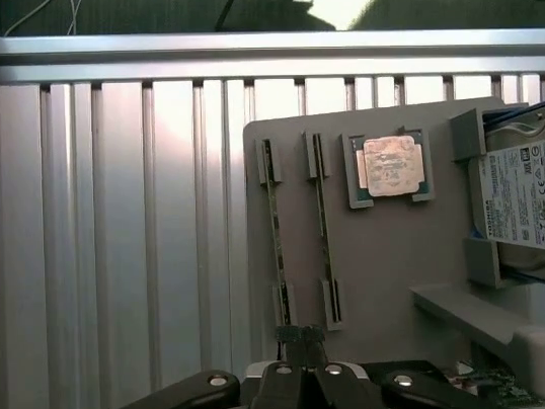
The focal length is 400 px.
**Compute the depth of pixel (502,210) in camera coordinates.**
263 mm.

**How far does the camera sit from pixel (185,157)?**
314 mm.

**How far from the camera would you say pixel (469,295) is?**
281 mm.

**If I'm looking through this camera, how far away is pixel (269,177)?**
289 mm.

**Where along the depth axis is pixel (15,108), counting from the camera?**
312 mm.

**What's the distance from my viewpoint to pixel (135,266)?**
312 mm.

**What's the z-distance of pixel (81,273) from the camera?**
312 mm.

